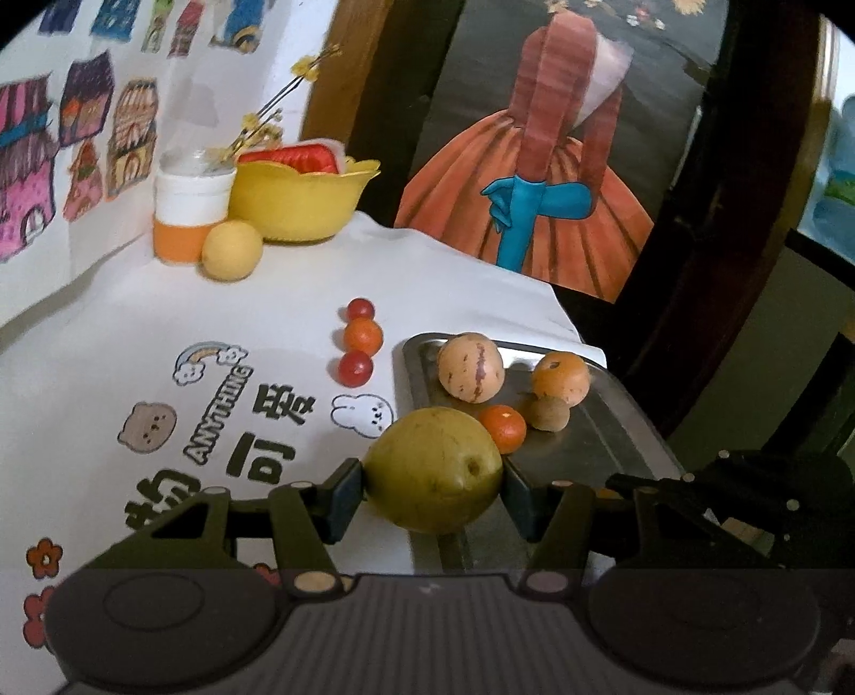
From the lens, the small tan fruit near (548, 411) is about 26.8 cm away.
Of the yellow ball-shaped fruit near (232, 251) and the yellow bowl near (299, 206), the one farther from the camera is the yellow bowl.
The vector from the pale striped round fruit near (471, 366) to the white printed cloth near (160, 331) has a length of 23.0 cm.
